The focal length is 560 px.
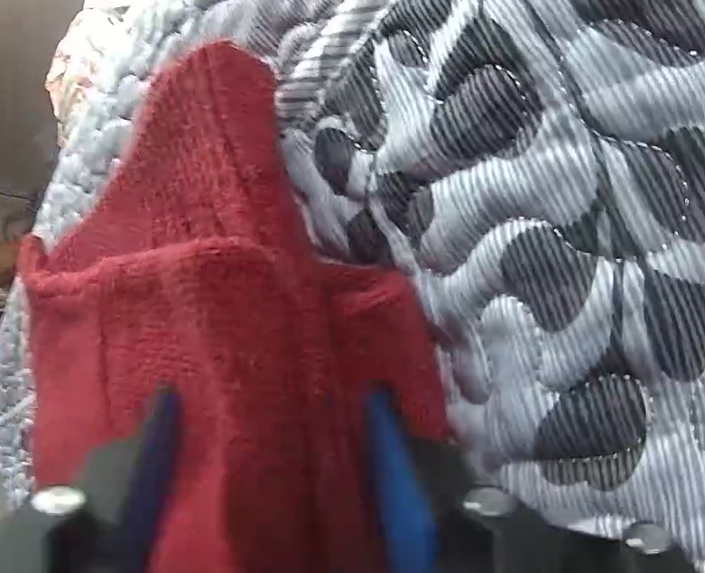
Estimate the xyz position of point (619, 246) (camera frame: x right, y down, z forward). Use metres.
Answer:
(0.051, -0.007, 0.096)

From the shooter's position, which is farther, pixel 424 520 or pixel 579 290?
pixel 579 290

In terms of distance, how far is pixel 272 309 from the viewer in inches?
4.54

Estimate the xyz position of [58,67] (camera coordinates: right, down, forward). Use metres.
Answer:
(-0.742, -0.566, 1.194)

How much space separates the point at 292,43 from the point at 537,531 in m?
0.138

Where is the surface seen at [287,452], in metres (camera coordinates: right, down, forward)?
(-0.012, 0.033, 0.107)

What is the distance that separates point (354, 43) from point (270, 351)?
8.1 centimetres

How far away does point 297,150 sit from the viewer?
0.153 m

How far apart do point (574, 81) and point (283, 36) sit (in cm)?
9.1

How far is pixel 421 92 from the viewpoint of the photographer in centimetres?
12.2

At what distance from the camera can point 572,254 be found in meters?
0.103

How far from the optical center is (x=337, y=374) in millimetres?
117

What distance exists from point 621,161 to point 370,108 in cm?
6.6

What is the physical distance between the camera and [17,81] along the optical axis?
1.812m

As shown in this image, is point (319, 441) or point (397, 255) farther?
point (397, 255)

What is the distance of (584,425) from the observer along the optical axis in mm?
100

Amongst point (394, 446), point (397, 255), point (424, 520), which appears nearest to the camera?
point (424, 520)

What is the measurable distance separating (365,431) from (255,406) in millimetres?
23

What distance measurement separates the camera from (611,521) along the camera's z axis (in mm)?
95

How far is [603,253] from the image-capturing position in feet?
0.322

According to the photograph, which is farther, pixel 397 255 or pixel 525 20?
pixel 397 255

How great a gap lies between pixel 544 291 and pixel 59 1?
2034 millimetres

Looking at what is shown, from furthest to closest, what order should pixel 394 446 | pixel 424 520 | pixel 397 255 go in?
pixel 397 255, pixel 394 446, pixel 424 520
